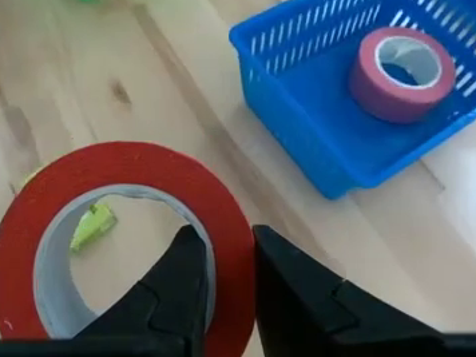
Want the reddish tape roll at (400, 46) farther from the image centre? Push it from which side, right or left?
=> left
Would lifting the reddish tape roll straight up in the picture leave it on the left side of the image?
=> no
